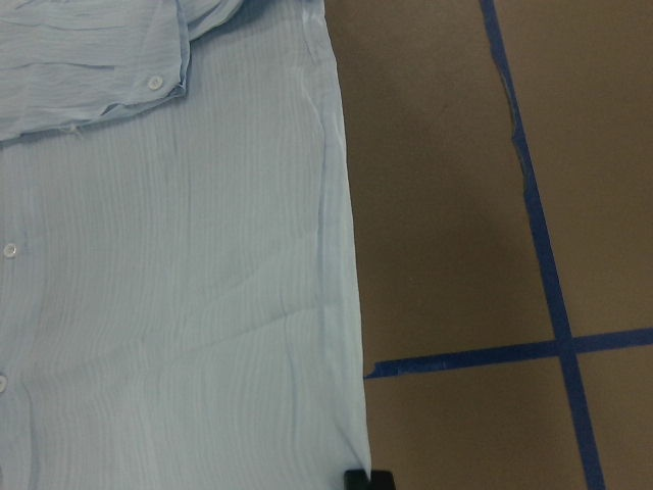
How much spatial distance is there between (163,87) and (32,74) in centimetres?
13.7

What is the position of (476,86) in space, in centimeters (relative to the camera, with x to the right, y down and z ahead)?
(10.6, -11.2, 33.6)

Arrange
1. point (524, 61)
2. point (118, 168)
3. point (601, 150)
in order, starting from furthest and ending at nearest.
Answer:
point (118, 168) → point (524, 61) → point (601, 150)

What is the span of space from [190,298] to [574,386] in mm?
246

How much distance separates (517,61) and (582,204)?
111mm

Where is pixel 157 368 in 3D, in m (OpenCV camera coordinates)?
(-0.110, 0.080, 0.304)

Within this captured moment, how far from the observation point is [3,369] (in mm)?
325

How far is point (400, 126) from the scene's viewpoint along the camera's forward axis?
340 mm

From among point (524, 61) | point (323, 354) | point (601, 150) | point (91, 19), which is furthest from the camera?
point (91, 19)

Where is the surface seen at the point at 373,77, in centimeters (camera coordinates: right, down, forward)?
(3.4, -12.4, 35.2)

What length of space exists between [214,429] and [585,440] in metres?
0.22

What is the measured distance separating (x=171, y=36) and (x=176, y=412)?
11.42 inches

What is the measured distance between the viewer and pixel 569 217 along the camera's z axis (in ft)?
1.00

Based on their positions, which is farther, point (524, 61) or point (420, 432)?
point (524, 61)

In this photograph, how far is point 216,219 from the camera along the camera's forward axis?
0.32 m

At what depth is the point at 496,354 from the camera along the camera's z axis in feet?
0.97

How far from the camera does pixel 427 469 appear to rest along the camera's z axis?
291 millimetres

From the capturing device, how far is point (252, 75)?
14.25 inches

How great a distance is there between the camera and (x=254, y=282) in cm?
30.6

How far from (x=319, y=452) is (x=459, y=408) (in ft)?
0.31

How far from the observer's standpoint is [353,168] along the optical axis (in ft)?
1.12

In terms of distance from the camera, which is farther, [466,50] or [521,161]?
[466,50]
